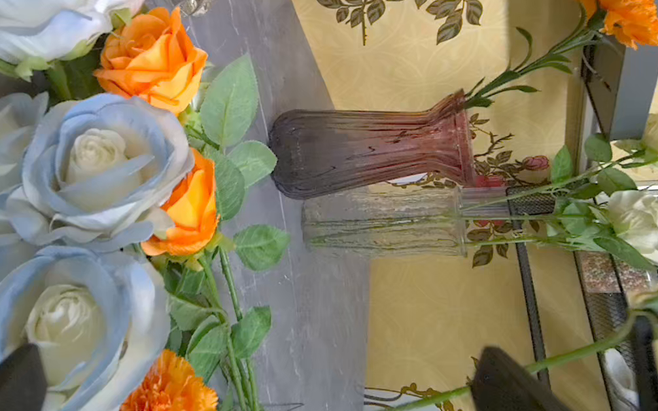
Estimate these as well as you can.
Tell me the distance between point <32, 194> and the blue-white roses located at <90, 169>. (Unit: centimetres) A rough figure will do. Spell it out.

Two centimetres.

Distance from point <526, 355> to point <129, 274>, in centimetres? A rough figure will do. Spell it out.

Eighty-four centimetres.

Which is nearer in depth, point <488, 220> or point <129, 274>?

Point <129, 274>.

